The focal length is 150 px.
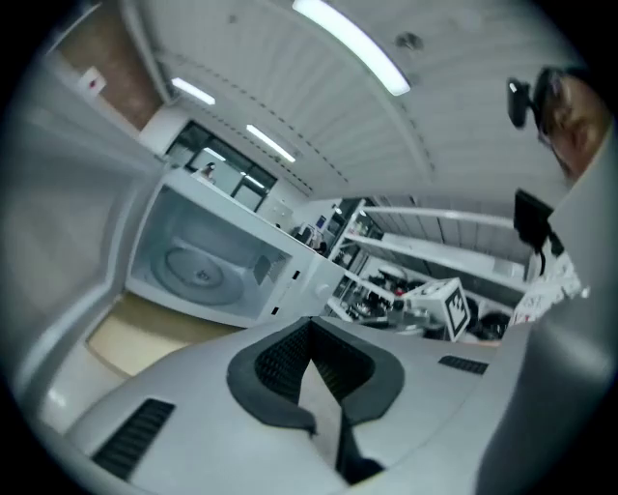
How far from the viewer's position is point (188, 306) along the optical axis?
0.24 metres

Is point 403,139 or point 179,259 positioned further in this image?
point 403,139

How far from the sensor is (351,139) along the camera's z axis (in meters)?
2.12

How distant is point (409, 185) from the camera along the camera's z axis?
2109 millimetres

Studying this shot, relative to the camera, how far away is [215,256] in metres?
0.50

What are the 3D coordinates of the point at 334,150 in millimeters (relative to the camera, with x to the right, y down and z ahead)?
(525, -1940, 2608)

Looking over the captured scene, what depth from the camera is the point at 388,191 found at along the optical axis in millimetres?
2542

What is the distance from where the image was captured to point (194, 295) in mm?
271

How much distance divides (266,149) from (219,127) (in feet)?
5.83

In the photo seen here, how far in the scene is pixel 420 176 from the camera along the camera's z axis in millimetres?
1928

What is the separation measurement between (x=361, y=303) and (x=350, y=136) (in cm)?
252.9

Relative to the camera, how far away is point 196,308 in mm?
247

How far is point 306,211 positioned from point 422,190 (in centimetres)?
393.7

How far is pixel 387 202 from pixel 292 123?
5870 millimetres

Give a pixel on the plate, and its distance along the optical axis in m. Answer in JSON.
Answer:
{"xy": [199, 274], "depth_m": 0.359}

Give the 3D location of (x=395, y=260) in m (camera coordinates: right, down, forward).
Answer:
(1.042, 0.163, 1.603)

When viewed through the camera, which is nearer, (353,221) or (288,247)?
(288,247)

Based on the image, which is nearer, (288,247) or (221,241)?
(288,247)
